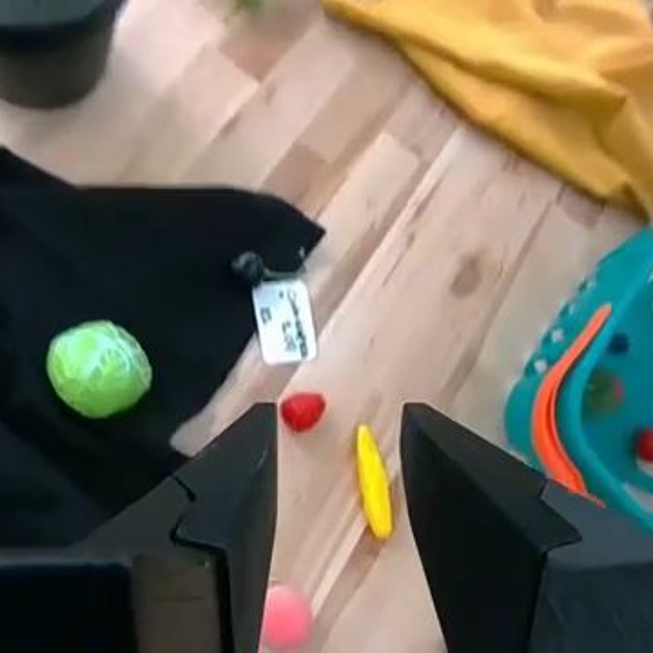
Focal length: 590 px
Query: If a tag for the gripper must sit beside it facing away from the lime-green ball, should it go on the gripper's right or left side?
Result: right
Query: Which side of the white tag at 287,323, right or left in the camera view, faces away from the lime-green ball?
Result: right
